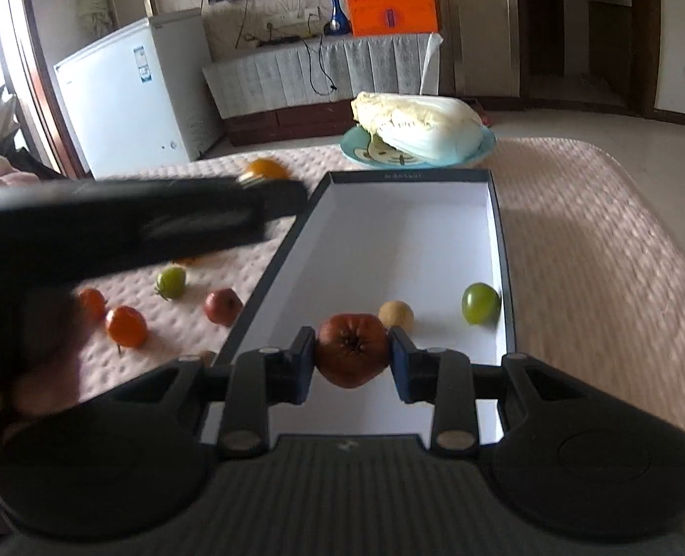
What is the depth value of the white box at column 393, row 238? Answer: 0.341 m
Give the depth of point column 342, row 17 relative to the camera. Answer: 1.574 m
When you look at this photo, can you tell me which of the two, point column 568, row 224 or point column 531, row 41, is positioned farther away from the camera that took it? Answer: Point column 531, row 41
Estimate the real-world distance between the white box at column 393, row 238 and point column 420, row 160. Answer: 0.169 m
